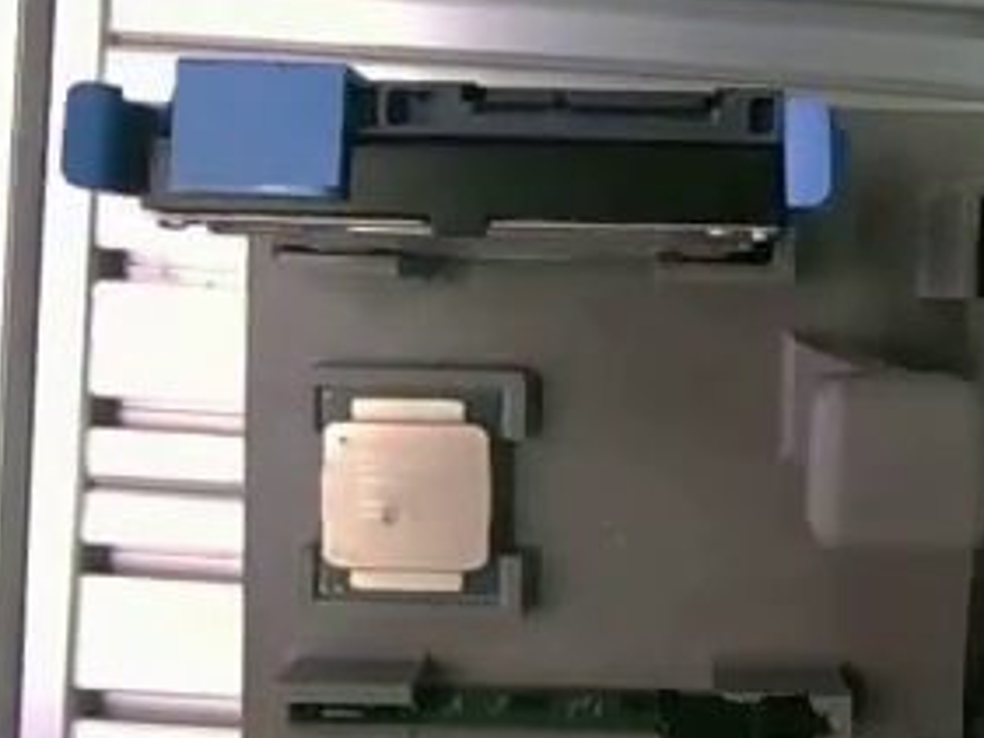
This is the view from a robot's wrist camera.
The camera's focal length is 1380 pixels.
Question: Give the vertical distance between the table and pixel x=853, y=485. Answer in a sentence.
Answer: Pixel x=853, y=485 is 144 millimeters above the table.

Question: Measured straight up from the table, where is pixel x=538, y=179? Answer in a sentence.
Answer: Measured up from the table, pixel x=538, y=179 is at 155 millimeters.

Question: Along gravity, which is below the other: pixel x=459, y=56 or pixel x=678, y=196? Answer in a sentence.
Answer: Of pixel x=459, y=56 and pixel x=678, y=196, pixel x=459, y=56 is lower.

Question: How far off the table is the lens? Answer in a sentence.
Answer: The camera is 369 millimeters above the table.

